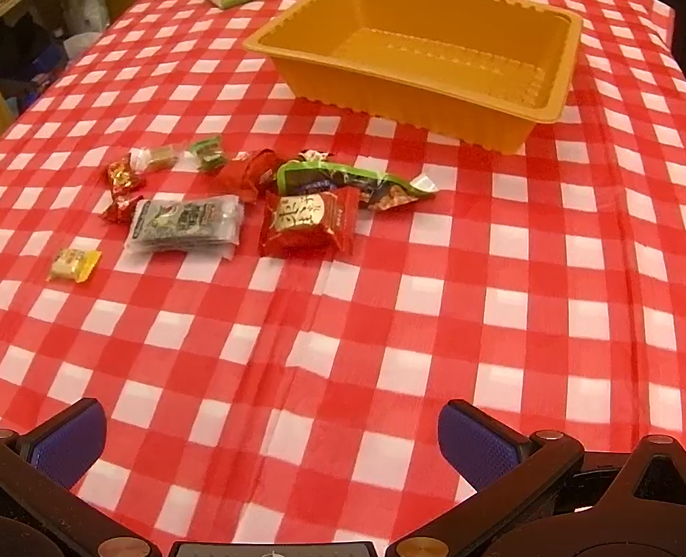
The distance from the camera to the yellow candy at 74,264 is 35.3 centimeters.
The camera is separated from the red pastry pack at 308,220 by 32.6 centimeters.
Measured point to point, the surface at 531,33 and the grey seaweed pack at 186,222 are 38.7 centimeters apart.
Comparing how far the green packet at 345,181 and the surface at 531,33 are from the camera, the farther is the surface at 531,33.
The empty orange tray at 417,80 lies at roughly 35.7 centimeters from the camera.
The distance from the camera to the grey seaweed pack at 186,222 is 35.0 centimeters.
Of the surface at 640,2 and the surface at 367,389, the camera is closer to the surface at 367,389.
In camera coordinates, the surface at 589,423 has a depth of 26.0 centimeters.
